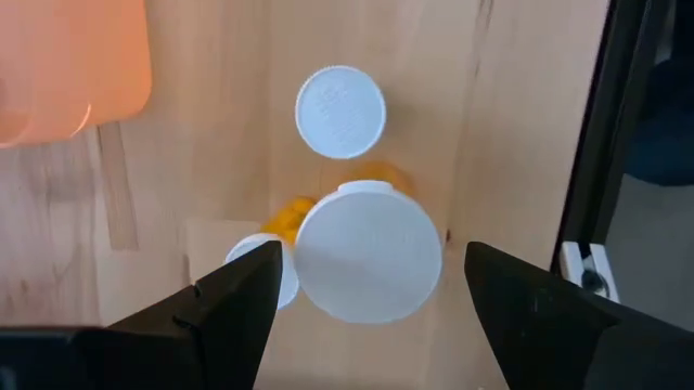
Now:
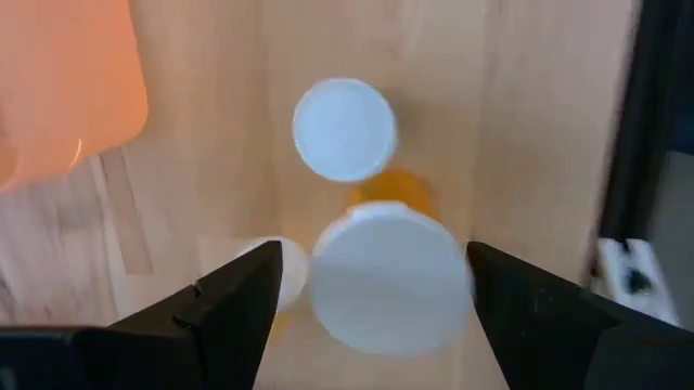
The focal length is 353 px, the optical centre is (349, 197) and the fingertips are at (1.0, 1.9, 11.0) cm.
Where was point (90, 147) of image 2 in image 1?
[95, 116]
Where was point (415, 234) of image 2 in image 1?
[398, 211]
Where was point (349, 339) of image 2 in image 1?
[331, 307]
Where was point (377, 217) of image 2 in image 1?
[365, 193]
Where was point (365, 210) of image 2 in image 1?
[354, 186]
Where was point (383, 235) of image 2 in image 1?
[369, 211]
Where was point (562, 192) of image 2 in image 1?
[533, 195]
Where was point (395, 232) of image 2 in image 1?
[380, 208]
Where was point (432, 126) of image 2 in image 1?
[418, 123]
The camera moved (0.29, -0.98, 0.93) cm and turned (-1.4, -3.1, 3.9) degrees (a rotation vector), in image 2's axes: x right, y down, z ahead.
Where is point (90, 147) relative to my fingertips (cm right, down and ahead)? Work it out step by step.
Same point in image 1: (95, 116)
Lens distortion: small
Corrected for the turn = (95, 116) rotated by (1.4, 3.1, -3.9) degrees = (117, 126)
Disparity in x = 117 - 90 = 27 px
Pixels from centre = 117 - 349 = -232 px
Depth = (focal length × move right - pixels from centre × move ahead) / disparity = (353 × 0.29 - (-232) × 0.93) / 27 = (102.37 - (-215.76)) / 27 = 318.13 / 27 = 11.8 cm
Right of the camera = (x - centre x) × depth / focal length = (90 - 349) × 11.8 / 353 = -8.7 cm
Down from the camera = (y - centre y) × depth / focal length = (147 - 197) × 11.8 / 353 = -1.7 cm
From the fingertips = (right, down, depth) - fingertips = (-8.7, -1.7, 11.8) - (1.0, 1.9, 11.0) = (-9.7, -3.6, 0.8) cm
Would closing now pinch that exact spot? no
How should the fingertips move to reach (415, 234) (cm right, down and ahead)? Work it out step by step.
Same point in image 1: (398, 211)
Lens distortion: small
Corrected for the turn = (398, 211) rotated by (1.4, 3.1, -3.9) degrees = (418, 198)
Disparity in y = 198 - 234 = -36 px
Pixels from centre = 198 - 197 = 1 px
Depth = (focal length × move down - pixels from centre × move ahead) / disparity = (353 × (-0.98) - 1 × 0.93) / (-36) = (-345.94 - 0.93) / (-36) = -346.87 / (-36) = 9.6 cm
Right of the camera = (x - centre x) × depth / focal length = (415 - 349) × 9.6 / 353 = 1.8 cm
Down from the camera = (y - centre y) × depth / focal length = (234 - 197) × 9.6 / 353 = 1.0 cm
From the fingertips = (right, down, depth) - fingertips = (1.8, 1.0, 9.6) - (1.0, 1.9, 11.0) = (0.8, -0.9, -1.4) cm
Would closing now pinch that exact spot? maybe
